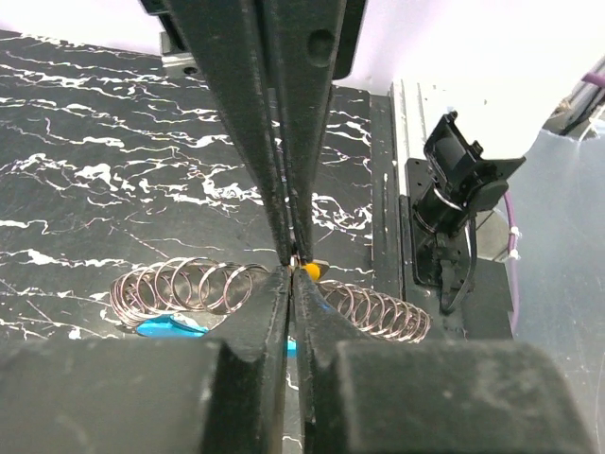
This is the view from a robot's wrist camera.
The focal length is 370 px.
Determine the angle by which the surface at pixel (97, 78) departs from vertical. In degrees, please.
90 degrees

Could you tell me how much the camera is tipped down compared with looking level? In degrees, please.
55 degrees

